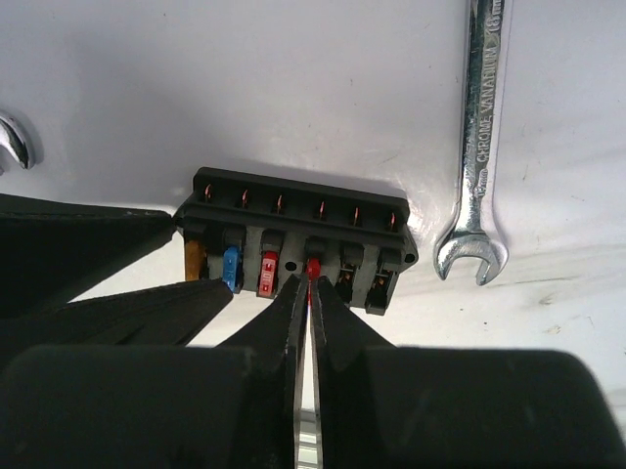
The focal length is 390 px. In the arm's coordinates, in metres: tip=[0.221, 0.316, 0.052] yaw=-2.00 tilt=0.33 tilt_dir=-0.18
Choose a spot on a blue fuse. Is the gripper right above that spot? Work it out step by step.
Blue fuse: at (231, 256)
Going straight down, the gripper lands at: (304, 266)
Offset right in the image ≈ -0.028 m
Offset up in the image ≈ 0.007 m
Image right, in the arm's axes = (cos(yaw), sin(yaw)) = (cos(-2.00), sin(-2.00)) = (-0.416, -0.909)
Image up, in the arm's axes = (-sin(yaw), cos(yaw)) = (0.909, -0.416)
Move = offset right × image right + offset up × image up = -0.028 × (-0.416, -0.909) + 0.007 × (0.909, -0.416) = (0.018, 0.023) m
New position = tip + move = (0.221, 0.316) + (0.018, 0.023) = (0.239, 0.339) m
Length of the move = √(0.018² + 0.023²) = 0.029 m
Lined up (within 0.02 m)? 0.029 ≥ 0.02, so no
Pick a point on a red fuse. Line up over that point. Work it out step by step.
Red fuse: at (270, 258)
Going straight down, the gripper lands at: (304, 266)
Offset right in the image ≈ -0.013 m
Offset up in the image ≈ 0.006 m
Image right, in the arm's axes = (cos(yaw), sin(yaw)) = (cos(-2.00), sin(-2.00)) = (-0.416, -0.909)
Image up, in the arm's axes = (-sin(yaw), cos(yaw)) = (0.909, -0.416)
Move = offset right × image right + offset up × image up = -0.013 × (-0.416, -0.909) + 0.006 × (0.909, -0.416) = (0.011, 0.009) m
New position = tip + move = (0.221, 0.316) + (0.011, 0.009) = (0.232, 0.325) m
Length of the move = √(0.011² + 0.009²) = 0.014 m
Already lined up (within 0.02 m)? 0.014 < 0.02, so yes
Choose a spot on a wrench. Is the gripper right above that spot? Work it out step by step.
Wrench: at (472, 236)
Going straight down, the gripper lands at: (304, 266)
Offset right in the image ≈ 0.074 m
Offset up in the image ≈ 0.001 m
Image right, in the arm's axes = (cos(yaw), sin(yaw)) = (cos(-2.00), sin(-2.00)) = (-0.416, -0.909)
Image up, in the arm's axes = (-sin(yaw), cos(yaw)) = (0.909, -0.416)
Move = offset right × image right + offset up × image up = 0.074 × (-0.416, -0.909) + 0.001 × (0.909, -0.416) = (-0.030, -0.068) m
New position = tip + move = (0.221, 0.316) + (-0.030, -0.068) = (0.191, 0.248) m
Length of the move = √((-0.030)² + (-0.068)²) = 0.074 m
Lined up (within 0.02 m)? 0.074 ≥ 0.02, so no
